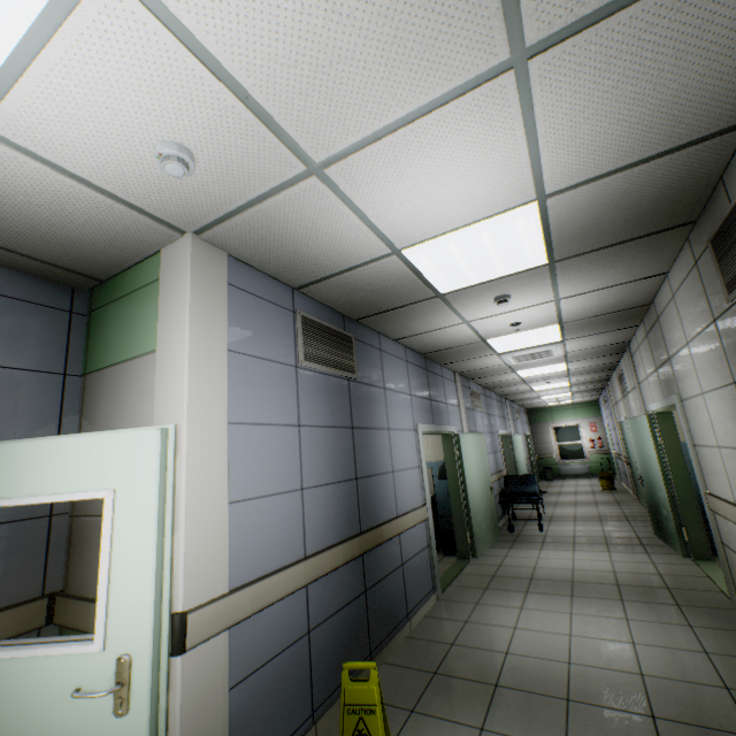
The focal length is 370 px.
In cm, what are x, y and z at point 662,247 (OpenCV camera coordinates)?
(247, -101, 308)

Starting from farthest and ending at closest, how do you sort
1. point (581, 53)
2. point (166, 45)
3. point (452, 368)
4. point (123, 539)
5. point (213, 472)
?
point (452, 368), point (213, 472), point (123, 539), point (581, 53), point (166, 45)

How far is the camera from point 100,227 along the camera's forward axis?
2197mm

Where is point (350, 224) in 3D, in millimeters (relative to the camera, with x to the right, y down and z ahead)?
(-116, -931, 2393)

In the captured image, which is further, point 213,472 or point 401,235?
point 401,235

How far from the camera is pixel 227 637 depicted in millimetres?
2035

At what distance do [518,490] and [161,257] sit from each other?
25.6 ft

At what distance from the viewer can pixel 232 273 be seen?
264cm

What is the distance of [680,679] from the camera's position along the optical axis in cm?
275

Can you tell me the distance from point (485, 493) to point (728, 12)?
270 inches

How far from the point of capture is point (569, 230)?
2693mm

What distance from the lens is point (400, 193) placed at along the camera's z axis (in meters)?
2.15

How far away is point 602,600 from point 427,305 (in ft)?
12.7

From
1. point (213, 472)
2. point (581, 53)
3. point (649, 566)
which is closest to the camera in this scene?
point (581, 53)

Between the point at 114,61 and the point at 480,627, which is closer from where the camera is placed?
the point at 114,61

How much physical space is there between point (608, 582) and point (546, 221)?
15.2 ft

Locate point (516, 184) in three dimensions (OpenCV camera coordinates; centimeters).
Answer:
(87, -108, 216)

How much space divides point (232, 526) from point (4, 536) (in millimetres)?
1416

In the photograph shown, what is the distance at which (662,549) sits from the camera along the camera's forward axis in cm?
573

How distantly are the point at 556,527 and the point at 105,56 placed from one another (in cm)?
926

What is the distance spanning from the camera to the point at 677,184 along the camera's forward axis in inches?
90.2

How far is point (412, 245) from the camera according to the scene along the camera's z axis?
272 centimetres

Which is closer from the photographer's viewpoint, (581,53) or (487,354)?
(581,53)
